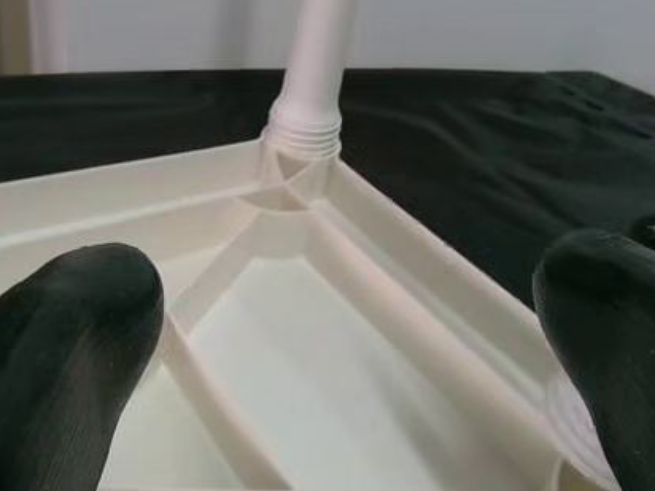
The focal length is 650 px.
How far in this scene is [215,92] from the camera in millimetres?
558

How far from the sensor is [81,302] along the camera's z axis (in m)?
0.077

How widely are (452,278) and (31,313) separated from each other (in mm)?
283

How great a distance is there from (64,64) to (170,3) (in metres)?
0.094

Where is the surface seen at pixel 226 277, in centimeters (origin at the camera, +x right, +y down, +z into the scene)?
(-5.3, 1.6, 33.8)

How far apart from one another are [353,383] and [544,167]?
0.368 m

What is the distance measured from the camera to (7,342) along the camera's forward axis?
0.216ft

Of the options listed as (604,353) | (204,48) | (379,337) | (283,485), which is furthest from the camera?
(204,48)

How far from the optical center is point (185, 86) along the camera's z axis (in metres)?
0.552

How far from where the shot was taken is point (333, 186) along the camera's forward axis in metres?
0.372

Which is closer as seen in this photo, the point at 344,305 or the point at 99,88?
the point at 344,305

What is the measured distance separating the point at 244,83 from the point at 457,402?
37.8cm

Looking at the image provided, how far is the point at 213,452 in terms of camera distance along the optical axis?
25.2 centimetres

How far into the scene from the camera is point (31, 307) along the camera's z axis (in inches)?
2.84

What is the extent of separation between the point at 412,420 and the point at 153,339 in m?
0.205

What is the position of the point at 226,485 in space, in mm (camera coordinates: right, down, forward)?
(-37, 88, 240)

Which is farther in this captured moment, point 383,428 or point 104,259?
point 383,428

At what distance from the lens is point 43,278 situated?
7.9cm

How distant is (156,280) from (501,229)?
41.3 centimetres

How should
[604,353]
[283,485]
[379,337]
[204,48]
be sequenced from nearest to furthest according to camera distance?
[604,353] → [283,485] → [379,337] → [204,48]

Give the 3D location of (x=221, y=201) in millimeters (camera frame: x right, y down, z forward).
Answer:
(-55, -23, 336)

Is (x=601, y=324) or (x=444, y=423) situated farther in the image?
(x=444, y=423)

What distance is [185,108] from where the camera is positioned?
0.538 meters
